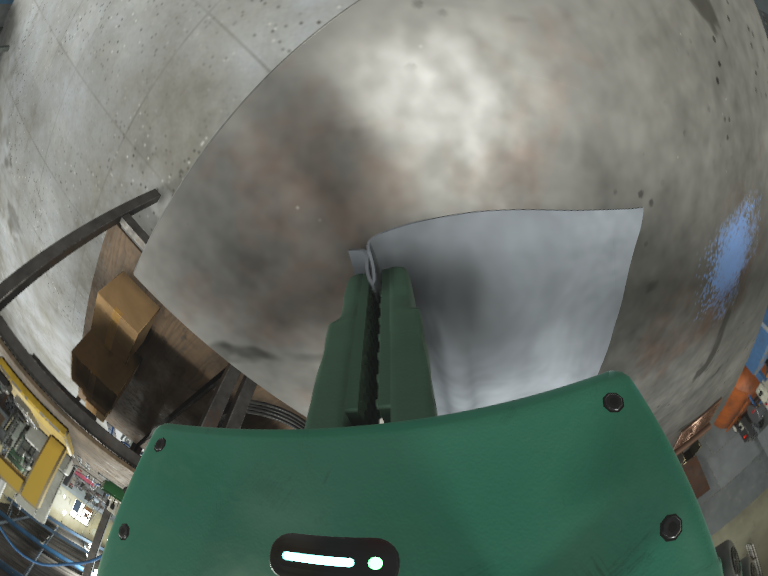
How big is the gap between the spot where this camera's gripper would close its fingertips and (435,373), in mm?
64

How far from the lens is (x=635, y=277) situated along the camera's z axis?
0.413ft

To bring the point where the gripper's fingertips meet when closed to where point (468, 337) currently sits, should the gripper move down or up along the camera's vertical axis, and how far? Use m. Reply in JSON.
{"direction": "down", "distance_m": 0.033}

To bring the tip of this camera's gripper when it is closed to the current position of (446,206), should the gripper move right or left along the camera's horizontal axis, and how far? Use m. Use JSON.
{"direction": "right", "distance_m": 0.025}

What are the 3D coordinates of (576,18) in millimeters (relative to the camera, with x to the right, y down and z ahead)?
(78, -109, 64)

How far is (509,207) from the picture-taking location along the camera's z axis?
111 millimetres

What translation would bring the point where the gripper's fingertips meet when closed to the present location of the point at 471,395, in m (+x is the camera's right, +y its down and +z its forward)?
(0.053, 0.072, 0.017)

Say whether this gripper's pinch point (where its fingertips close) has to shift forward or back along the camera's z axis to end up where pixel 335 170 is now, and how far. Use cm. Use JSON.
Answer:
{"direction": "back", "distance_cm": 4.2}

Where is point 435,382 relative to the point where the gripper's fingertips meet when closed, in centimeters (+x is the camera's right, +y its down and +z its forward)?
(3.1, 6.3, 1.7)

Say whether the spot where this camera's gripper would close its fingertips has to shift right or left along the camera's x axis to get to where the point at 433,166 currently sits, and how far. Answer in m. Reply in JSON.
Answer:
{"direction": "right", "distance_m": 0.019}

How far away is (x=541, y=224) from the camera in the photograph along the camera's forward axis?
4.41 inches

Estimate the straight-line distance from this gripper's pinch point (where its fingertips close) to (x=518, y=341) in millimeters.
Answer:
83

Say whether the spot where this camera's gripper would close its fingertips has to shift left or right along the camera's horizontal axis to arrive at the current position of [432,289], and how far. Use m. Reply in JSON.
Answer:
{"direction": "right", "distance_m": 0.022}

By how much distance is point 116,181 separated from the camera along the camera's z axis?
2.805 ft

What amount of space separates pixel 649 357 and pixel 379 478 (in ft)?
0.82

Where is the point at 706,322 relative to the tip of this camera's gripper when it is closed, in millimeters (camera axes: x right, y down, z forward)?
(291, 39, 1)

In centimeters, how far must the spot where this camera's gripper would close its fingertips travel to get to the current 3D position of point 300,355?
6.5

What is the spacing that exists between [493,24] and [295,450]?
0.14m

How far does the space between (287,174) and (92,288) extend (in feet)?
4.85

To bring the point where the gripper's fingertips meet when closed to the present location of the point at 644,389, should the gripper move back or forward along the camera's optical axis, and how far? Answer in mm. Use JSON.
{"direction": "forward", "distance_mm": 41}
